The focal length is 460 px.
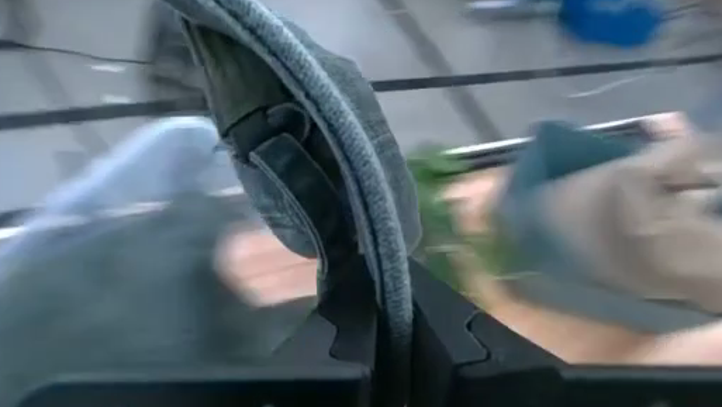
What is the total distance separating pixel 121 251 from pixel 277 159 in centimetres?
33.3

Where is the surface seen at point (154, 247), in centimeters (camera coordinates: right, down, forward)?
(-18.1, 3.8, 39.0)

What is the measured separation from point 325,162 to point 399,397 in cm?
5.4

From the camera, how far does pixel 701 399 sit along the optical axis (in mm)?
36

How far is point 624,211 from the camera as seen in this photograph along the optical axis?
1.380 feet

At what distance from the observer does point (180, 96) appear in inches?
64.42

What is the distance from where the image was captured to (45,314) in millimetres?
338

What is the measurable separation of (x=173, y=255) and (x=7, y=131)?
1376 millimetres

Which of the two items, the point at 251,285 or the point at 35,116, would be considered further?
the point at 35,116

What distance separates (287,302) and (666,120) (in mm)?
741

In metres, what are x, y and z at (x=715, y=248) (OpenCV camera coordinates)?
(0.306, 0.039, 0.403)

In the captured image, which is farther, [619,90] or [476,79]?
[619,90]

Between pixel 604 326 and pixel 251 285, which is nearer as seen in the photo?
pixel 251 285

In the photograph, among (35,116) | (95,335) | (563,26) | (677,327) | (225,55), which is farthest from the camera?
(563,26)

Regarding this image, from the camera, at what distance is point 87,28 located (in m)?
1.698

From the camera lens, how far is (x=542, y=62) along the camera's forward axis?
2.646 metres

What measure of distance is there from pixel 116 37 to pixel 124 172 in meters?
1.646

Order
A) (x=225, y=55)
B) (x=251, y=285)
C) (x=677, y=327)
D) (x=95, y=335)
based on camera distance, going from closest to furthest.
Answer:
(x=225, y=55)
(x=95, y=335)
(x=251, y=285)
(x=677, y=327)

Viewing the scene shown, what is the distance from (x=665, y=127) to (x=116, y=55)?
68.34 inches

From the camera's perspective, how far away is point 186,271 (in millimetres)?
395

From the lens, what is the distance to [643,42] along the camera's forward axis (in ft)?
9.796

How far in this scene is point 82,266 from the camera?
36.3 centimetres

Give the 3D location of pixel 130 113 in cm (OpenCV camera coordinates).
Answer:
(-80.1, -31.2, 153.7)
